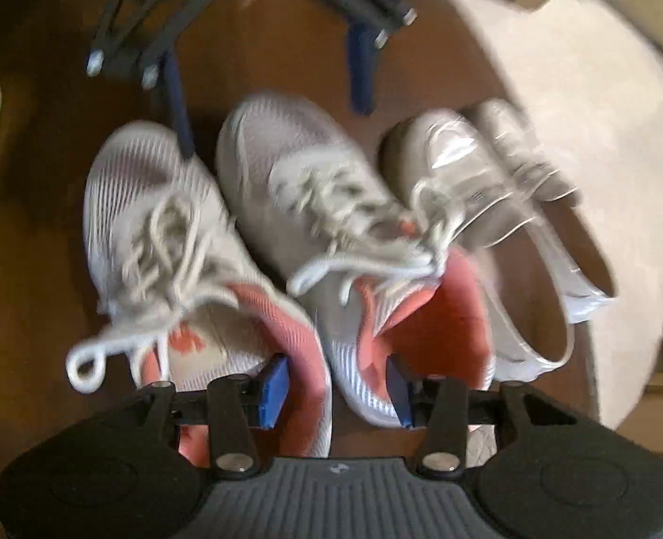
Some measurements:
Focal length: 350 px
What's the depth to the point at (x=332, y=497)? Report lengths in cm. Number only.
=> 4.8
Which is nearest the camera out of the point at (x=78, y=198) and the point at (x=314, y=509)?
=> point at (x=314, y=509)
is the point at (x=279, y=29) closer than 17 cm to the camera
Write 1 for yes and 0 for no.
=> 0
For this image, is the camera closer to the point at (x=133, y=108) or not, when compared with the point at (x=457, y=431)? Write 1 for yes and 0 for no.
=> 0
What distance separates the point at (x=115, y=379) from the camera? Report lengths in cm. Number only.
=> 21.2
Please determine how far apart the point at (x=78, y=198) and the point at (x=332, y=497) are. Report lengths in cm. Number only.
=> 28.1
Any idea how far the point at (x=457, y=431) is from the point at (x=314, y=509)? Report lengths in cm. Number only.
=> 3.5
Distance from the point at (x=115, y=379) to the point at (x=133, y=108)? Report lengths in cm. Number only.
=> 21.7
